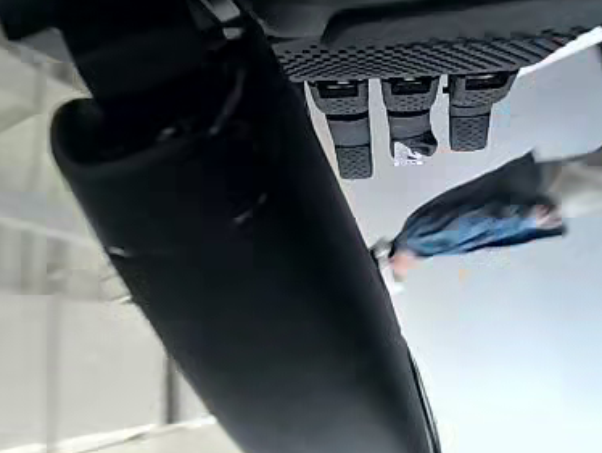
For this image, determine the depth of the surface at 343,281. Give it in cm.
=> 7.2 cm
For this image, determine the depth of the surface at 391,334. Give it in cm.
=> 8.6 cm
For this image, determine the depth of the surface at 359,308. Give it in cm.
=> 7.6 cm
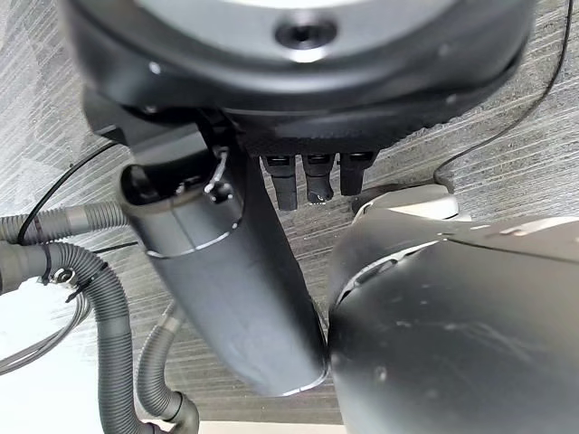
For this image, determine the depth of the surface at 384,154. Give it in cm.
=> 59.3 cm
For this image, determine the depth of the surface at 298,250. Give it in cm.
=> 72.8 cm
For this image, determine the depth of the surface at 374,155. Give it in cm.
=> 11.0 cm
